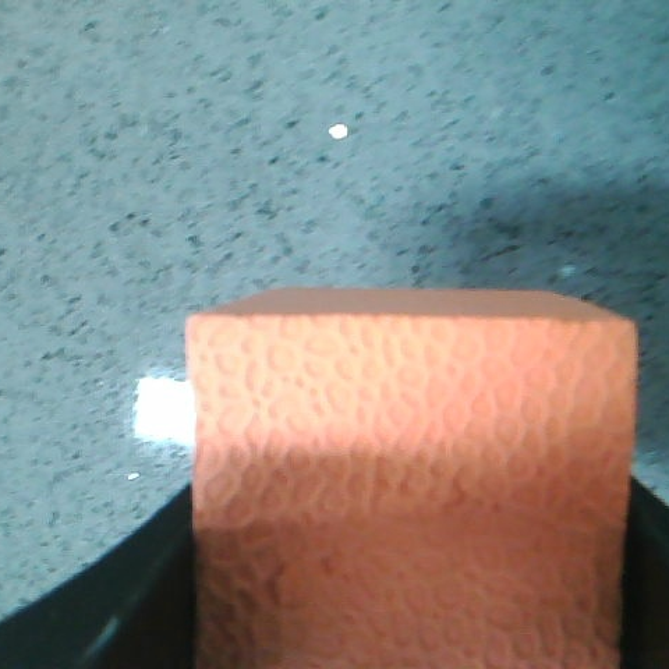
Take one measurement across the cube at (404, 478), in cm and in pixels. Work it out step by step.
Actual span ~ 5.7 cm
Endpoints: (194, 478), (627, 478)
Span in pixels = 627 - 194 = 433 px
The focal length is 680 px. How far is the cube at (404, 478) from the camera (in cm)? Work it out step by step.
Depth = focal length * actual span / span in pixels = 680 * 5.7 / 433 = 9.0 cm
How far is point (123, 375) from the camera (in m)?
0.226
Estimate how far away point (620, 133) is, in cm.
19.7
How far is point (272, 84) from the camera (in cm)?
21.2
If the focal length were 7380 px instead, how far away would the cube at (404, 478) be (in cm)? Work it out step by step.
Depth = focal length * actual span / span in pixels = 7380 * 5.7 / 433 = 97.2 cm
